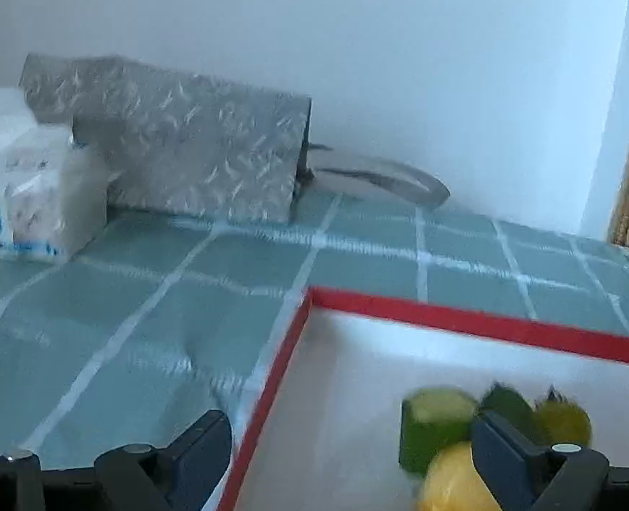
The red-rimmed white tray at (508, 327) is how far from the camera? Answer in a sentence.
The red-rimmed white tray at (508, 327) lies at roughly 30.9 centimetres from the camera.
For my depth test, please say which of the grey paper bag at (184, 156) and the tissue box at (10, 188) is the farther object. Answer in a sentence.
Seen from the camera, of the grey paper bag at (184, 156) and the tissue box at (10, 188) the further one is the grey paper bag.
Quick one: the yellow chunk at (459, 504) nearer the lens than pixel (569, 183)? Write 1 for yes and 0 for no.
1
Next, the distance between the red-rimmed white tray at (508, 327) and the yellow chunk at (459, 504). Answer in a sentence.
The red-rimmed white tray at (508, 327) and the yellow chunk at (459, 504) sit about 15.1 centimetres from each other.
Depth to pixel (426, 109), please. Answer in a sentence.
The range from the camera to pixel (426, 109) is 73.5 centimetres.
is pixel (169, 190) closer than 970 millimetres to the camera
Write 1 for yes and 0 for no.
1
